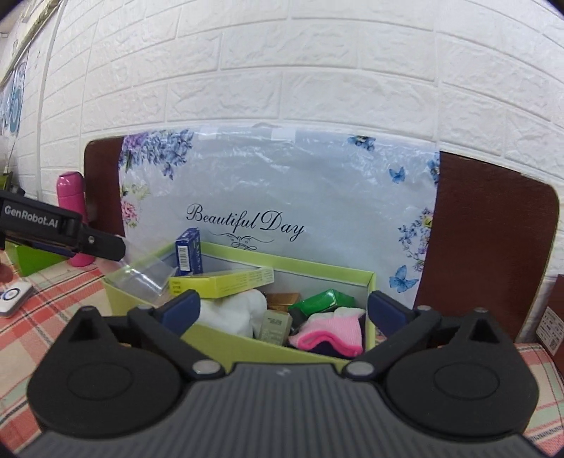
- distance from camera to point (312, 304): 27 centimeters
- distance from camera to point (253, 74): 31 centimeters
- distance from camera to point (222, 202): 35 centimeters
- distance from camera to point (319, 343): 20 centimeters
- distance from camera to point (124, 232): 43 centimeters
- distance from camera to point (308, 56): 29 centimeters
- point (99, 223) distance from lens: 46 centimeters
- 3D dist point (99, 223) to point (253, 74): 43 centimeters
